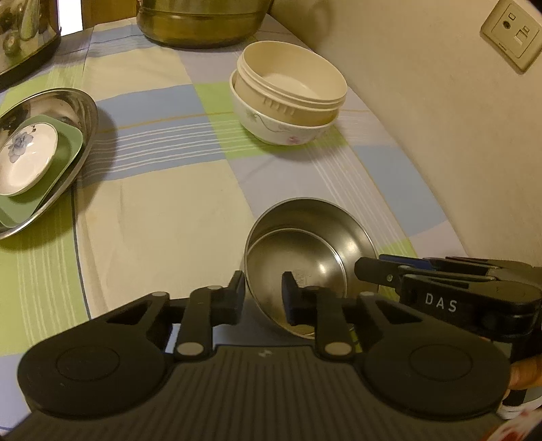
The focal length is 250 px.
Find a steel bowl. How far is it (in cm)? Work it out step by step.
Location: (305, 257)
Opposite edges: (255, 300), (358, 222)
Apparent size = sqrt((358 - 255)^2 + (300 - 222)^2) = 129 px
Physical size ≈ 10.6 cm
Depth = focal length * physical size / apparent size = 250 * 10.6 / 129 = 20.5 cm
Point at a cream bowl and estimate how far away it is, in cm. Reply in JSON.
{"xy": [291, 81], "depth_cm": 28.6}
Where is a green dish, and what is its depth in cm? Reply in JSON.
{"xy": [67, 152], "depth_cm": 21.0}
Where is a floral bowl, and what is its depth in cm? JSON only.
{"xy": [280, 132], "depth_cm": 23.3}
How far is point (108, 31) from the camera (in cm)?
35.7
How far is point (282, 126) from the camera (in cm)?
22.4
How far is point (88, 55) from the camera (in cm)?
30.6
